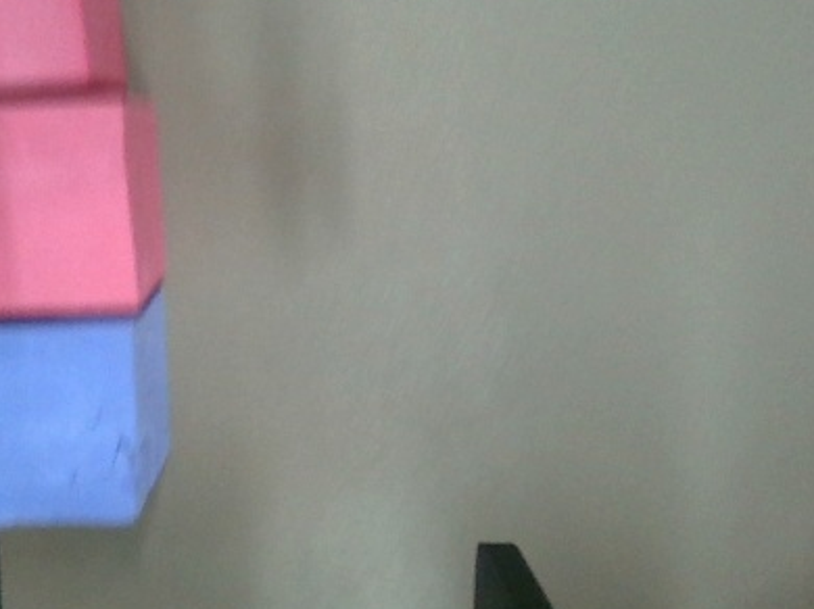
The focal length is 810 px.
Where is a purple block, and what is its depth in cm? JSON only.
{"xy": [55, 403], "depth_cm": 23.6}
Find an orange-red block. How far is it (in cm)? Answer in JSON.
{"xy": [44, 197], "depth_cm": 22.8}
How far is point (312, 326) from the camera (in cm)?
29.4
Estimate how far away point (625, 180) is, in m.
0.285
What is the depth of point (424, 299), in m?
0.293
